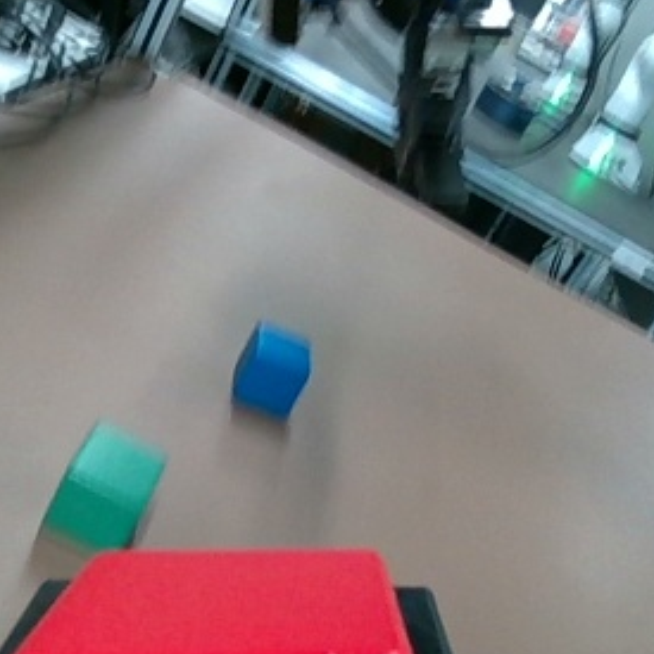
Operator: For an arm entering from the right edge of the camera's view, which of the green block at pixel x=103, y=498 or the blue cube at pixel x=272, y=374 is first in line?
Robot: the blue cube
Operator: If you rotated the image a half turn, which side of the blue cube at pixel x=272, y=374 would the green block at pixel x=103, y=498 be on, left or right?
Robot: right
